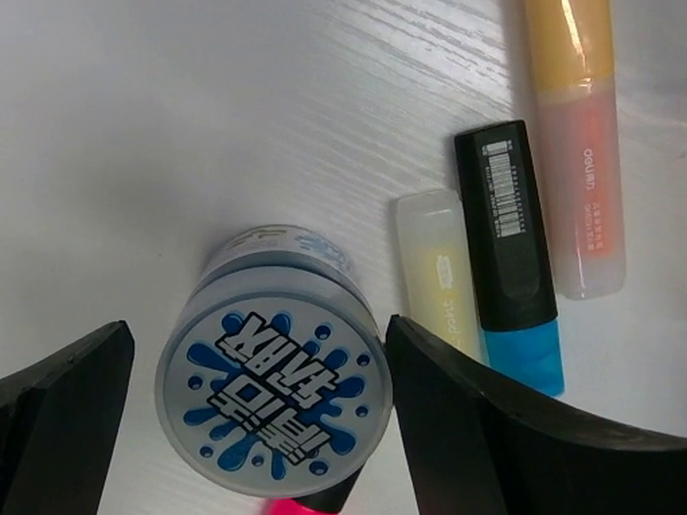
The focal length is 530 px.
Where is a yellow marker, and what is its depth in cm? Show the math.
Position in the image: (430, 225)
Endpoints: (406, 283), (471, 274)
Apparent size = √((471 − 406)² + (283 − 274)²) = 66 px
Actual size ≈ 2.3 cm
Distance = focal length × actual size / apparent size = 530 × 2.3 / 66 = 18.5 cm
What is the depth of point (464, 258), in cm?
19.1
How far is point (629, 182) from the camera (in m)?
0.192
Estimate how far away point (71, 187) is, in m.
0.194
